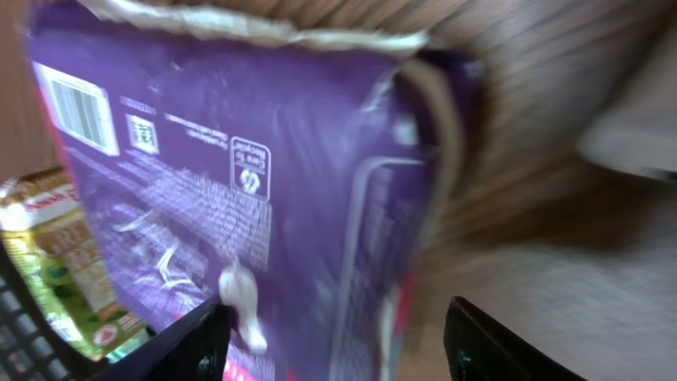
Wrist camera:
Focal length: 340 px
Quick one: lateral offset from the jaws to the packet at <48, 242>? Tell me briefly.
Answer: Estimate: 186 mm to the left.
Determine the axial distance between the fingertips and the packet at <48, 242>. Tell me briefly.
Answer: About 112 mm, forward only.
